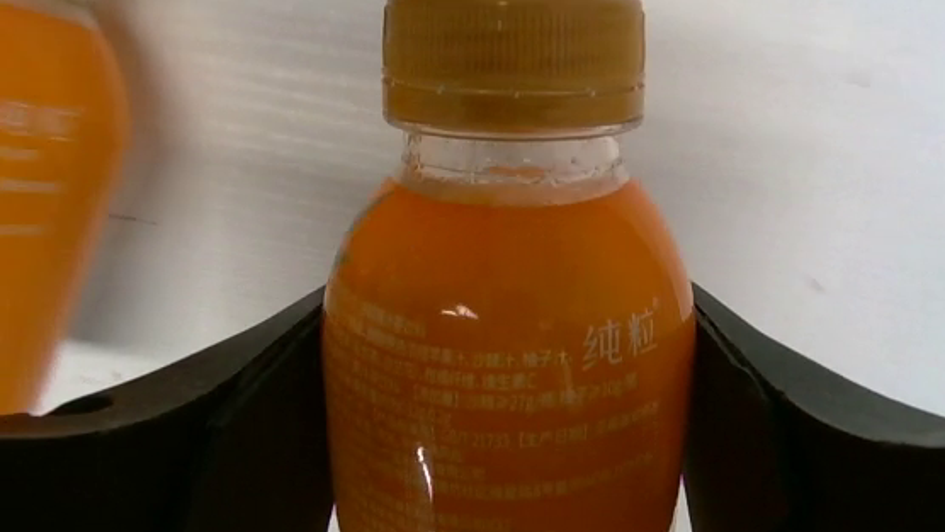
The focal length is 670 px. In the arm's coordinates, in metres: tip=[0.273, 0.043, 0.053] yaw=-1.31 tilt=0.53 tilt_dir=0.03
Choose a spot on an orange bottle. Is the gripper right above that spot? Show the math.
Orange bottle: pixel (510, 357)
Spot straight below the gripper: (516, 288)
Gap right in the picture ≈ -0.006 m
Gap up in the picture ≈ 0.020 m (measured parallel to the ground, though from here the point appears below the landing spot)
Picture right, in the arm's axes = (cos(yaw), sin(yaw)) = (cos(-1.31), sin(-1.31)) = (0.258, -0.966)
Picture up, in the arm's axes = (-sin(yaw), cos(yaw)) = (0.966, 0.258)
Move = gap right × picture right + gap up × picture up = -0.006 × (0.258, -0.966) + 0.020 × (0.966, 0.258) = (0.018, 0.011) m
Target = tip + move = (0.273, 0.043) + (0.018, 0.011) = (0.291, 0.054) m
Distance to move = √(0.018² + 0.011²) = 0.021 m
Lined up (within 0.02 m)? 0.021 ≥ 0.02, so no
